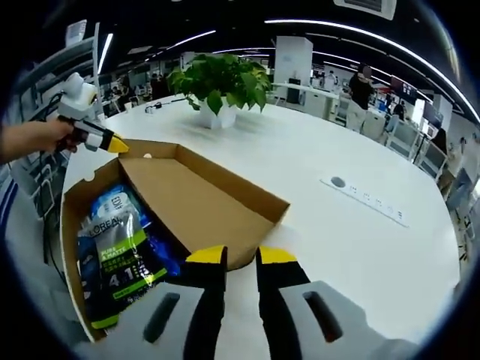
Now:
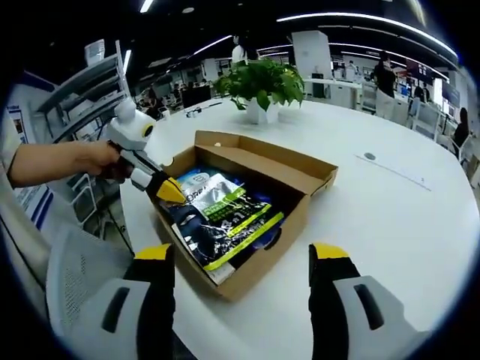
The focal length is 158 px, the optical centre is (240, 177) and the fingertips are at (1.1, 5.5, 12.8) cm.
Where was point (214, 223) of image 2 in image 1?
[105, 275]
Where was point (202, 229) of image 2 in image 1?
[94, 277]
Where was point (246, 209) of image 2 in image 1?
[137, 268]
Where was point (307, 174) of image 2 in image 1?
[251, 209]
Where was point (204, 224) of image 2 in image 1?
[97, 272]
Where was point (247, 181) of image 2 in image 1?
[156, 219]
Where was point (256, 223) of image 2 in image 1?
[141, 293]
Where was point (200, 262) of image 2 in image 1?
[89, 317]
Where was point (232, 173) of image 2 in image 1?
[146, 203]
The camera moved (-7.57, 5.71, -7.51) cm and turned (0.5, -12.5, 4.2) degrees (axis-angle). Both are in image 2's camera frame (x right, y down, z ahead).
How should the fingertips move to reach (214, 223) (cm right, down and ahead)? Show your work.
Same point in image 1: (105, 275)
Lens distortion: too large to triangulate
Depth ~ 20.0 cm
Right of the camera ~ -3.4 cm
Down from the camera ~ 6.1 cm
From the fingertips = (right, down, depth) - fingertips = (-3.4, 6.1, 20.0) - (1.1, 5.5, 12.8) = (-4.5, 0.6, 7.2) cm
Would the fingertips close on that exact spot? no
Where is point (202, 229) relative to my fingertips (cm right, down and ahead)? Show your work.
Same point in image 1: (94, 277)
Lens distortion: too large to triangulate
Depth ~ 19.6 cm
Right of the camera ~ -5.1 cm
Down from the camera ~ 6.8 cm
From the fingertips = (right, down, depth) - fingertips = (-5.1, 6.8, 19.6) - (1.1, 5.5, 12.8) = (-6.2, 1.3, 6.8) cm
Would the fingertips close on that exact spot? no
